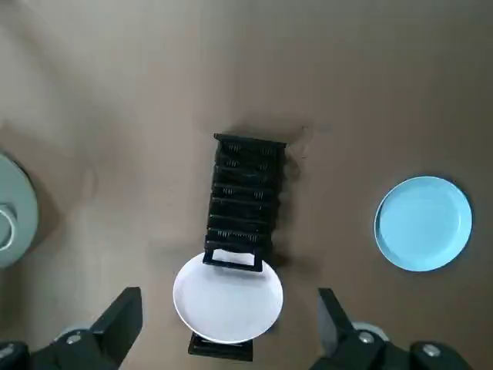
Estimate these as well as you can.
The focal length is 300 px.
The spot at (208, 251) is 2.0 inches above the work surface.
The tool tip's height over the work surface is 16.7 inches.
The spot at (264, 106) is 0.0 inches above the work surface.
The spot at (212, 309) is 4.2 inches above the work surface.
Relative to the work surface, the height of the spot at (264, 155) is 0.8 inches.
